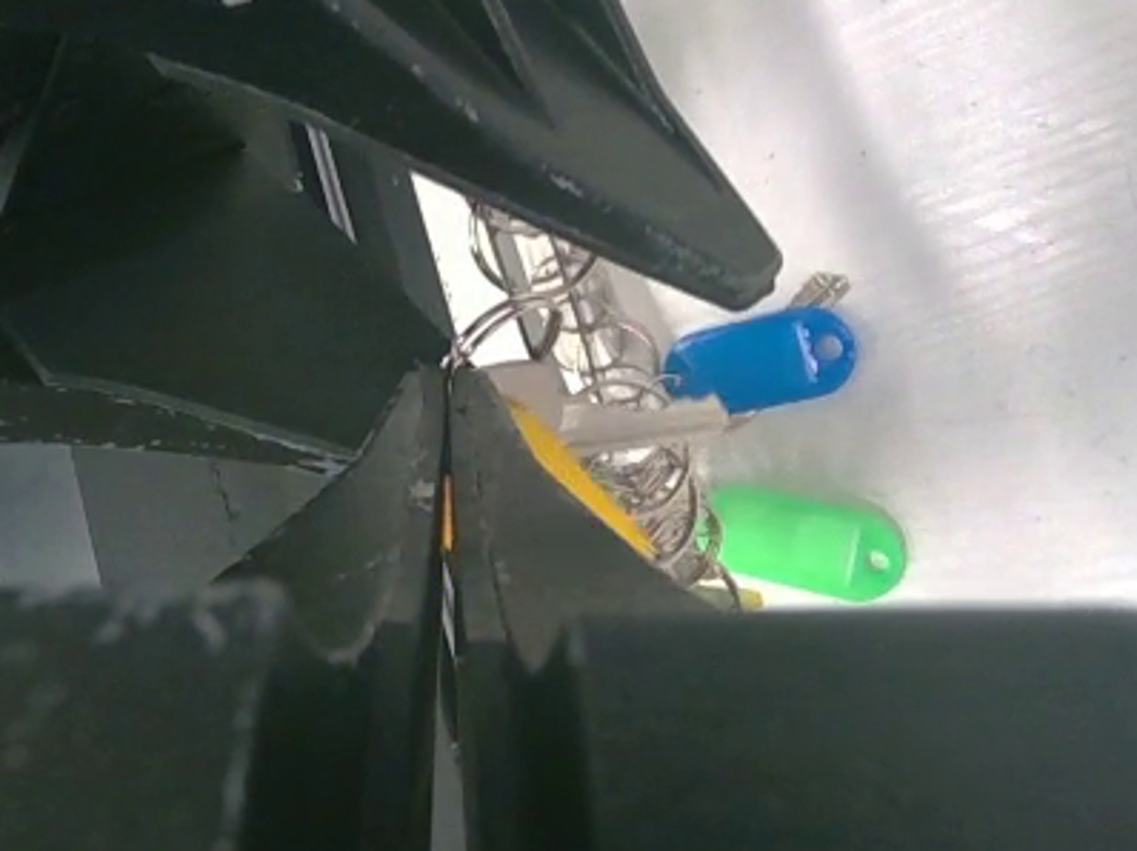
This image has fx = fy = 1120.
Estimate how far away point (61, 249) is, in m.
0.155
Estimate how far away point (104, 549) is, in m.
0.394
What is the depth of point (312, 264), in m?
0.179
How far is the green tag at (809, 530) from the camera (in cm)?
26.7
